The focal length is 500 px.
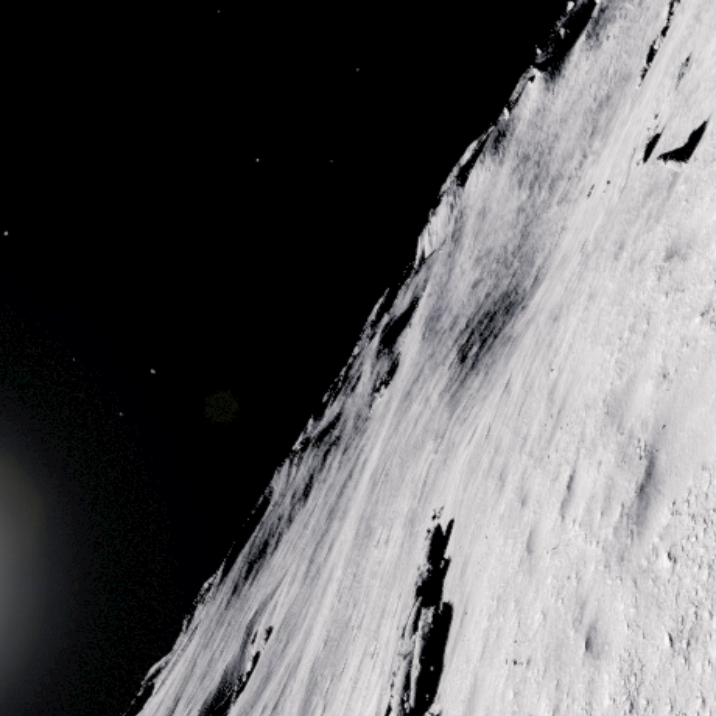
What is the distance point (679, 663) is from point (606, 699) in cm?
85

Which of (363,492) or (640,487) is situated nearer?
(640,487)

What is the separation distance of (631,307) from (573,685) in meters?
5.02

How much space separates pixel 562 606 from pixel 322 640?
41187mm

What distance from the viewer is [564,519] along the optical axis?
20.1 feet

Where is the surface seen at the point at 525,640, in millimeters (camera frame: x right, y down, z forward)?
(1824, 3105, 5589)

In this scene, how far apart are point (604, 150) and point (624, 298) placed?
34511 millimetres

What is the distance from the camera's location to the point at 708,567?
10.4 feet

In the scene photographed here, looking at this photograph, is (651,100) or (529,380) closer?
(529,380)

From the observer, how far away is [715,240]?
17.5 feet

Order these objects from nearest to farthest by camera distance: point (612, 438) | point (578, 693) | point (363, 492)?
point (578, 693), point (612, 438), point (363, 492)

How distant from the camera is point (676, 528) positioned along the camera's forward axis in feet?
12.2

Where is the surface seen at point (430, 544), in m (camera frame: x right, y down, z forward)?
(2.20, 5.74, 15.48)

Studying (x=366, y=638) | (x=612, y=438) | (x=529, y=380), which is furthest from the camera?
(x=366, y=638)

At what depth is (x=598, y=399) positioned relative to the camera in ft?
22.6

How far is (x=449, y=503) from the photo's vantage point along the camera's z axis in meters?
18.2

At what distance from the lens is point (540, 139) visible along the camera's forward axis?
8101 centimetres

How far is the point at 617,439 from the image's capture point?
5.59 meters

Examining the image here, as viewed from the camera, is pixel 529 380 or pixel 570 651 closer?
pixel 570 651

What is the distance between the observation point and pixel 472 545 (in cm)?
1061

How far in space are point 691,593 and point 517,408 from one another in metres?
10.1

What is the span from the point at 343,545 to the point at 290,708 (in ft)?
69.3

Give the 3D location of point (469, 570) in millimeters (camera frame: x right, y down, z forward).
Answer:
(2170, 4188, 9949)
